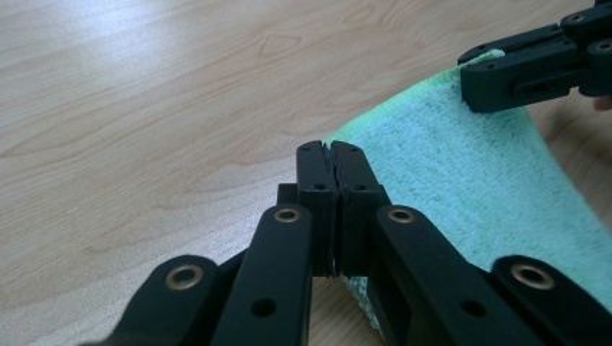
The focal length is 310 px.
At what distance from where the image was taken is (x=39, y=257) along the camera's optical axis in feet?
0.357

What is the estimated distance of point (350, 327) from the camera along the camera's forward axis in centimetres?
11.6

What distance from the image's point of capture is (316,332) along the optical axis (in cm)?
11.3

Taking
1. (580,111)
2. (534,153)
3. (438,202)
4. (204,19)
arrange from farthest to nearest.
(580,111) → (204,19) → (534,153) → (438,202)

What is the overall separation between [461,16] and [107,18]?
24.5cm

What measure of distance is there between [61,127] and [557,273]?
0.176 m

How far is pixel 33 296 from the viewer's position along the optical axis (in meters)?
0.103

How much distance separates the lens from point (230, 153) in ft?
0.471

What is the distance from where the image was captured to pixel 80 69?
0.151 m

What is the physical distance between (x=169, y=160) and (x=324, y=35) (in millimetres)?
126

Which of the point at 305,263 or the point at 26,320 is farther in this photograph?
the point at 26,320

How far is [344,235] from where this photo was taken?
3.27 inches

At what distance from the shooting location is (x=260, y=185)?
0.139 metres

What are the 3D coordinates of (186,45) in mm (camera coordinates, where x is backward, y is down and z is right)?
(-172, -71, -66)

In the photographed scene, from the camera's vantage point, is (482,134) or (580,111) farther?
(580,111)

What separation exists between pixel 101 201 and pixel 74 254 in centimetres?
2.1

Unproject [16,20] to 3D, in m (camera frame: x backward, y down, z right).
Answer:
(-0.159, -0.077, -0.147)

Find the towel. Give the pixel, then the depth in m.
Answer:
[462,173], 0.139 m
